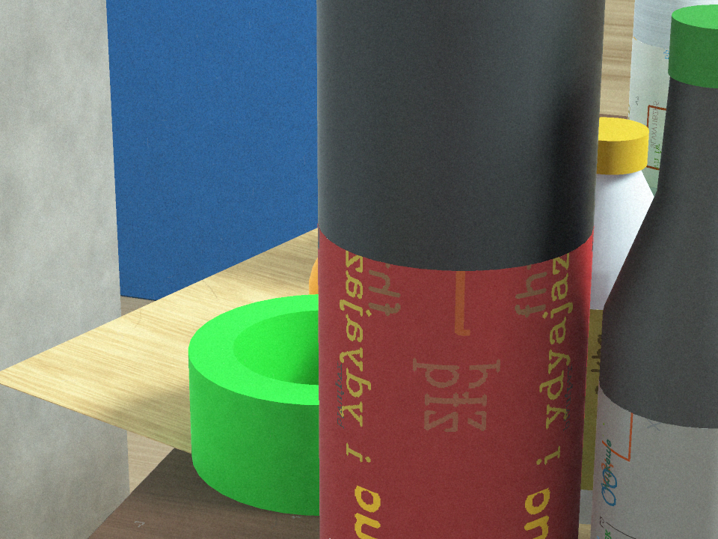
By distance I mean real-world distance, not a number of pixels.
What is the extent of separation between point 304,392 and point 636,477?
0.19 m

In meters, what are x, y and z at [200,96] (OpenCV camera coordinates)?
(-0.243, -0.263, 2.856)

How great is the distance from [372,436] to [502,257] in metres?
0.07

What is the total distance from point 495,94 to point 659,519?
138 millimetres

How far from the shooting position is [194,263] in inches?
116.64

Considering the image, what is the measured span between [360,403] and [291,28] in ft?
7.28

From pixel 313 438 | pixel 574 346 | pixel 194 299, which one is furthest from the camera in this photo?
pixel 194 299

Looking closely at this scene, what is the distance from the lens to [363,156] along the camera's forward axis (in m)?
0.56

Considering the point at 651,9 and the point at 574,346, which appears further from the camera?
the point at 651,9

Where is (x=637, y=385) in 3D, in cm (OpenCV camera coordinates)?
(8.3, 3.4, 55.5)

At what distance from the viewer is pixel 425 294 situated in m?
0.56

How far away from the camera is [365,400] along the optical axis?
1.920ft

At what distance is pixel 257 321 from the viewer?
2.602 ft

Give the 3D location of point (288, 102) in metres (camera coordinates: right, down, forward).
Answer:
(-0.106, -0.251, 2.810)

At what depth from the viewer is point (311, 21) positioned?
2.75 meters

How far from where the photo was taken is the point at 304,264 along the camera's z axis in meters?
0.99

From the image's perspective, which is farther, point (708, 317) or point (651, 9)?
point (651, 9)

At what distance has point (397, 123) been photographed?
546 millimetres

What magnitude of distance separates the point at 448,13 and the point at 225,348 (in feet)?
0.89

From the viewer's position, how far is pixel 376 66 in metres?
0.54

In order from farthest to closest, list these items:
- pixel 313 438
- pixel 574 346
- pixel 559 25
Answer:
1. pixel 313 438
2. pixel 574 346
3. pixel 559 25

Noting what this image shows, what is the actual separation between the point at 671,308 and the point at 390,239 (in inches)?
3.37

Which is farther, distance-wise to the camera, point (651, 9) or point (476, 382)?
point (651, 9)
